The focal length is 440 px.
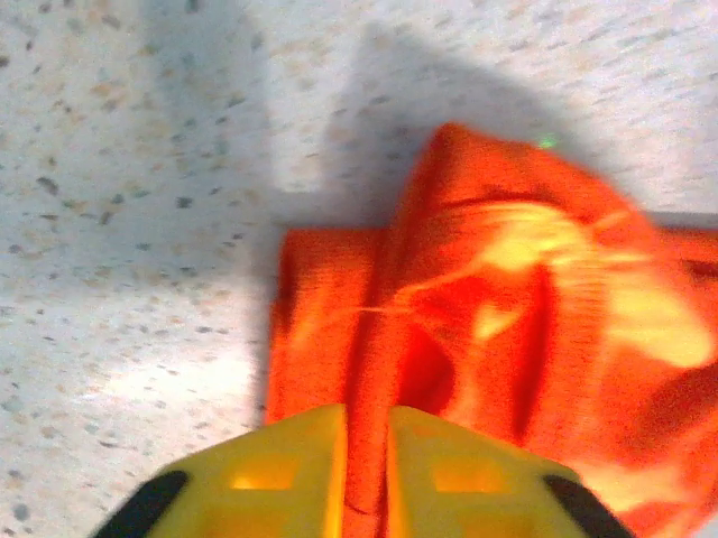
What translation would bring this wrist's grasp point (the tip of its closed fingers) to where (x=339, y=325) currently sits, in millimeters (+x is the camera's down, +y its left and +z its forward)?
(-20, 6, 17)

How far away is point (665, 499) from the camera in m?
0.18

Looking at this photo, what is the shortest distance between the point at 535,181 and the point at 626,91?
60 millimetres

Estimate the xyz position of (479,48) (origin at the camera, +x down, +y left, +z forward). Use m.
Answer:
(-0.056, -0.031, 0.111)

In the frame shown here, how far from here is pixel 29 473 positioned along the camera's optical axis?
10.8cm

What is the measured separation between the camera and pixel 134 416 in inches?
4.45

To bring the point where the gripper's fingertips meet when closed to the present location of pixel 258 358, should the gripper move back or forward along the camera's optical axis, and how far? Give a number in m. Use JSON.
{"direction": "forward", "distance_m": 0.028}

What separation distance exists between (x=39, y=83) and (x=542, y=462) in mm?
109

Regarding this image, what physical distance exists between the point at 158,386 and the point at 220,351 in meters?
0.02

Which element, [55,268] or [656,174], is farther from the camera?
[656,174]

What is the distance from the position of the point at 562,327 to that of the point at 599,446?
57 mm

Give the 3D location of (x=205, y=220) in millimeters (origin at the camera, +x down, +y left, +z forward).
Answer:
(-11, 35, 101)

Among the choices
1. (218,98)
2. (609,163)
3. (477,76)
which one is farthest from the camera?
(609,163)

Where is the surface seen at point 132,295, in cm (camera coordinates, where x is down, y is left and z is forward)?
(0.6, 5.3, 10.1)

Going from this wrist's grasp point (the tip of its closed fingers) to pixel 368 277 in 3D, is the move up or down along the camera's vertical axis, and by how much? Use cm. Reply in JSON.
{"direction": "up", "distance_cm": 3.2}

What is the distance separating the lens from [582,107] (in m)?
0.13

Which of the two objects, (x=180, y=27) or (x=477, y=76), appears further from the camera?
(x=477, y=76)

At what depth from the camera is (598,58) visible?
12.6 cm

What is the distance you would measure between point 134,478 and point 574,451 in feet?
0.47

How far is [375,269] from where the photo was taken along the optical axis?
0.356ft

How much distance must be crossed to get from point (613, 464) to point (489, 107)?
0.455 feet

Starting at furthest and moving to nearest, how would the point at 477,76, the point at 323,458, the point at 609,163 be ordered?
the point at 609,163, the point at 477,76, the point at 323,458

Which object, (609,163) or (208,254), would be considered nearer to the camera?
(208,254)

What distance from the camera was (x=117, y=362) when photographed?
10.6 centimetres

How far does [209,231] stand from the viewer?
0.336 feet

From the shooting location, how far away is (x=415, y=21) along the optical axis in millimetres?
102

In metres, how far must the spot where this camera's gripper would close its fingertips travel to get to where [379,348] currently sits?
0.02
